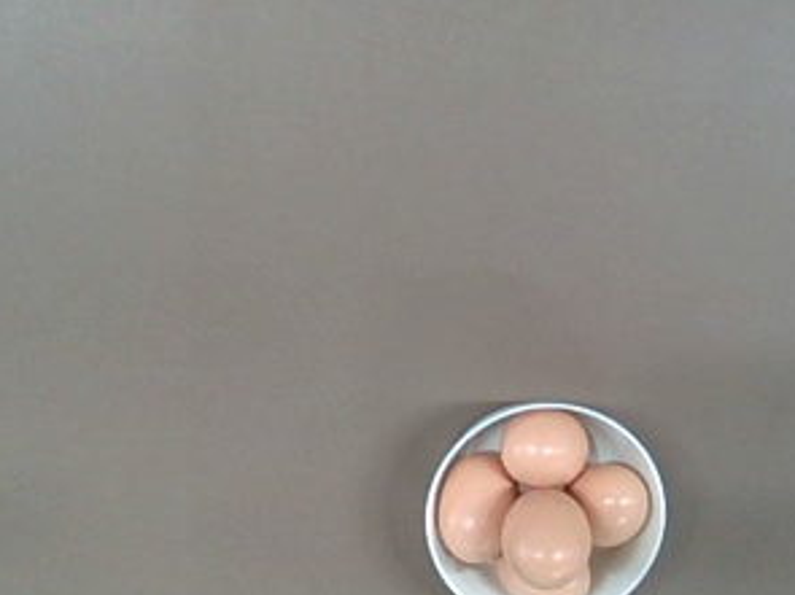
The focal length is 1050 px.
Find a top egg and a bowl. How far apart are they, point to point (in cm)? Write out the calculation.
Top egg: at (545, 442), depth ≈ 49.9 cm
Bowl: at (615, 572), depth ≈ 53.4 cm
Difference in the image plane ≈ 8.1 cm
Depth difference = 53.4 − 49.9 = 3.5 cm
Distance = √(difference in the image plane² + depth difference²) = √(8.1² + 3.5²) = 8.8 cm
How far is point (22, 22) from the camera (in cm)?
50.7
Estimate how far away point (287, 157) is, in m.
0.522
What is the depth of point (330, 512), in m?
0.561
